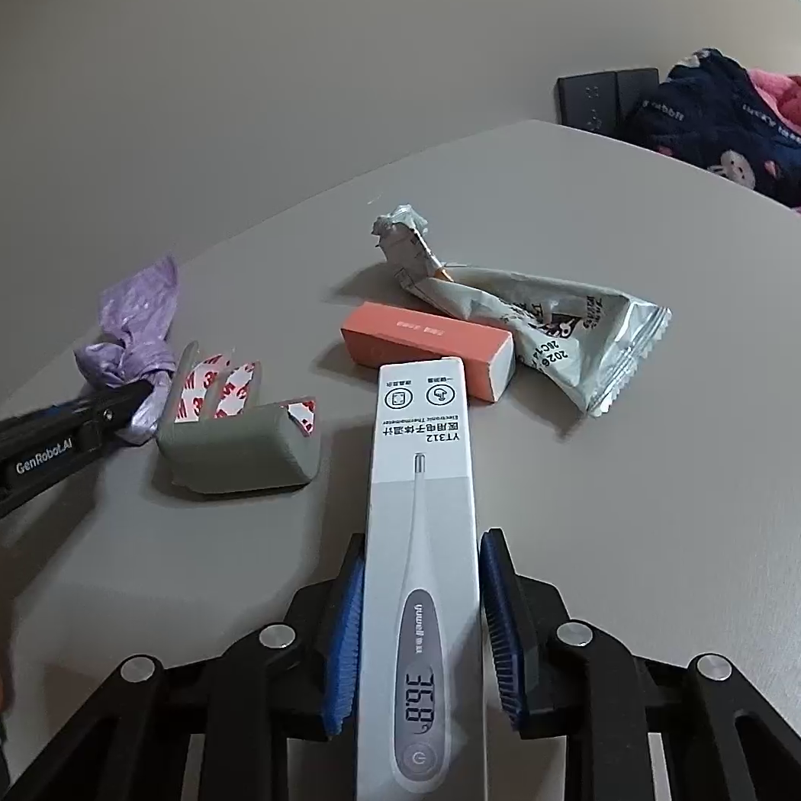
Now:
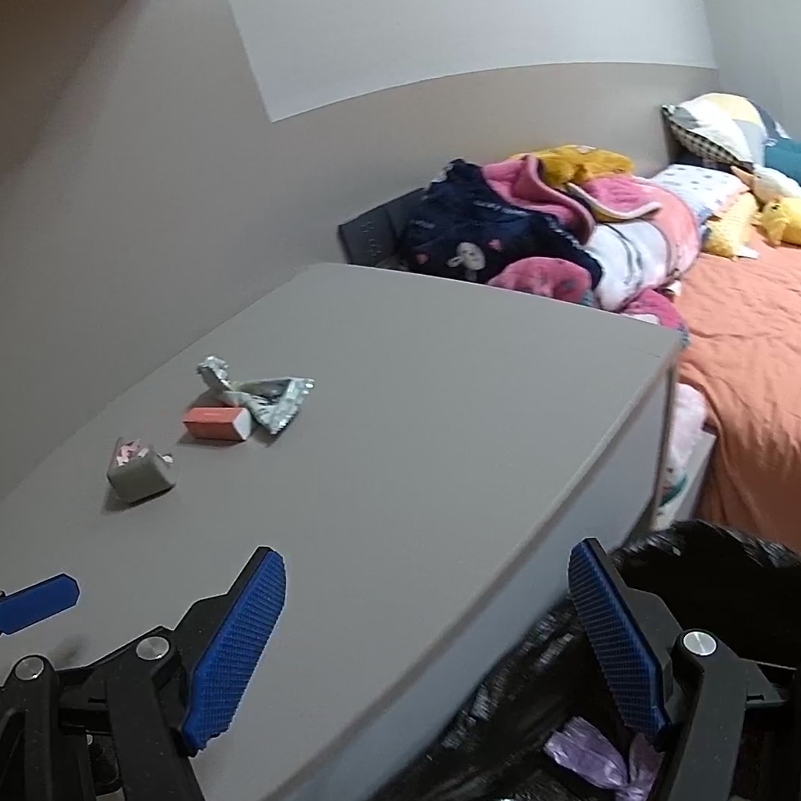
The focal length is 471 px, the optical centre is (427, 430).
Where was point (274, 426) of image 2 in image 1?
[588, 394]
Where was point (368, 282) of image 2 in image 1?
[631, 160]
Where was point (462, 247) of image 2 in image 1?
[729, 156]
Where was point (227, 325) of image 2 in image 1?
[391, 172]
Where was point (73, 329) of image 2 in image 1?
[137, 145]
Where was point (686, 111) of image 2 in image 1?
out of view
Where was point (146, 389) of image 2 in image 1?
[247, 249]
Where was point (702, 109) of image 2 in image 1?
out of view
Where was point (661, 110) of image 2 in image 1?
out of view
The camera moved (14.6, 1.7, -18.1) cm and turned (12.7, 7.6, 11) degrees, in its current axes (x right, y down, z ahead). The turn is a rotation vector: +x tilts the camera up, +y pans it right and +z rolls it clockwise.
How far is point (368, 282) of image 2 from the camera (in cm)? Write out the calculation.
In image 1: (631, 160)
Lens distortion: too large to triangulate
Depth by eye: about 52.3 cm
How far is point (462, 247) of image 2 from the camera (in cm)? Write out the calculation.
In image 1: (729, 156)
Lens distortion: too large to triangulate
Depth by eye: about 59.3 cm
